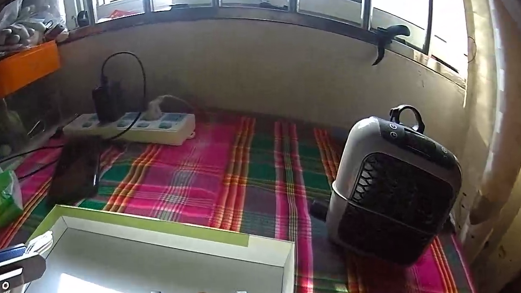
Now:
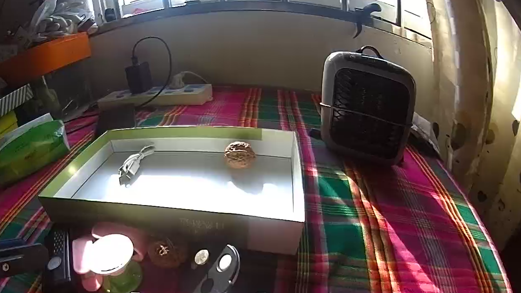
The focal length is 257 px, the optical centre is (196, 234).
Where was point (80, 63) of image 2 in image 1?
[48, 77]
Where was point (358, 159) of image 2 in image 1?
[366, 259]
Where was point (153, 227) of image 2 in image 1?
out of view
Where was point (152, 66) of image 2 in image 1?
[126, 83]
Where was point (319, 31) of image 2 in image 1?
[332, 52]
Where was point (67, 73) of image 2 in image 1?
[32, 91]
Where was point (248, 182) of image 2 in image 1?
out of view
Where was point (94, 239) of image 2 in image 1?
out of view
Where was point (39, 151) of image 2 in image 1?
out of view
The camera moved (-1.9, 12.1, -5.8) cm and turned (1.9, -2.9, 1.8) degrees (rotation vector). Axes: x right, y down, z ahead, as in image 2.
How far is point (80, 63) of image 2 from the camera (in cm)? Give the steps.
Same point in image 1: (48, 77)
Lens distortion: too large to triangulate
Depth by eye ≈ 53.4 cm
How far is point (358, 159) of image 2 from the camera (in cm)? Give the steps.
Same point in image 1: (366, 259)
Lens distortion: too large to triangulate
Depth by eye ≈ 26.7 cm
